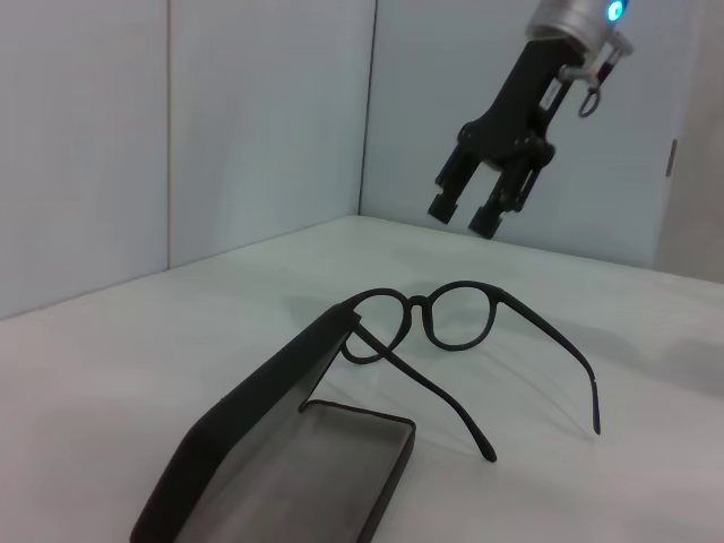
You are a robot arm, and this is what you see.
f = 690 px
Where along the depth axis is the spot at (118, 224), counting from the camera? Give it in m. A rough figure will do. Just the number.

0.59

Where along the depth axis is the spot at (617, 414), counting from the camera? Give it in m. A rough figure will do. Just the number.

0.46

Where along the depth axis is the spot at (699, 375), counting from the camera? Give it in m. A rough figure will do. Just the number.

0.54

